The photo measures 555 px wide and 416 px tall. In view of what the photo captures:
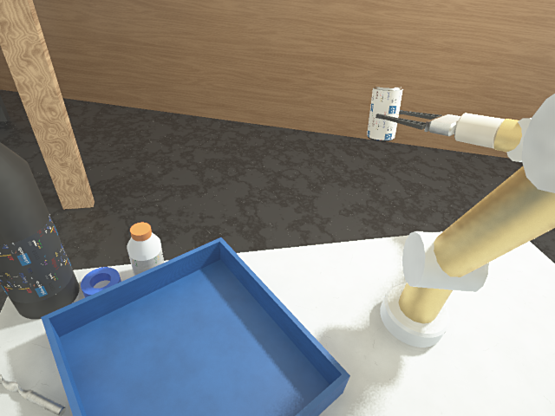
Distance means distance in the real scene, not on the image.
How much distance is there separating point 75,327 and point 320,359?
0.36 m

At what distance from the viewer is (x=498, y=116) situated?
2444 millimetres

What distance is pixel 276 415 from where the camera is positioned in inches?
17.37

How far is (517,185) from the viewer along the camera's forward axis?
30.9 cm

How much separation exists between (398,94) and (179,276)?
23.82 inches

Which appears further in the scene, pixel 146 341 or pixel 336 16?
pixel 336 16

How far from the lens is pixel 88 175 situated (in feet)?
6.56

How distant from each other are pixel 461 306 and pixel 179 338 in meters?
0.48

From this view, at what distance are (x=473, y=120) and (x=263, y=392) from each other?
616mm

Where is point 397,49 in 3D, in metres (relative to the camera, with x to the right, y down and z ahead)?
(0.790, -1.041, 2.272)

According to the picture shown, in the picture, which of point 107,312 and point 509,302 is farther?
point 509,302

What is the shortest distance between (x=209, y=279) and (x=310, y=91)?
217.3 cm

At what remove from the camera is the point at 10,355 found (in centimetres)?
47.6

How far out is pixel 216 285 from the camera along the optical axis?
0.59 meters

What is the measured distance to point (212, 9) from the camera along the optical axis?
227.6 centimetres

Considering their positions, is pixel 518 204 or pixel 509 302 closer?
pixel 518 204

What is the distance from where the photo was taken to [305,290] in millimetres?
606

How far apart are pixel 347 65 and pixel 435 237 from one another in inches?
85.66

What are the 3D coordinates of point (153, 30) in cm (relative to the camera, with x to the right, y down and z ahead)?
(-86.6, -123.5, 240.5)

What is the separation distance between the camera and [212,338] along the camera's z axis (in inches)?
20.37

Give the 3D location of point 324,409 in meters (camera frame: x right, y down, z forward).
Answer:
(0.062, 0.264, 0.452)

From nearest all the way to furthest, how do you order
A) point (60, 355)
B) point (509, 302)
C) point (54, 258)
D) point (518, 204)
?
point (518, 204), point (60, 355), point (54, 258), point (509, 302)

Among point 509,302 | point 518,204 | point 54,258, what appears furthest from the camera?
point 509,302
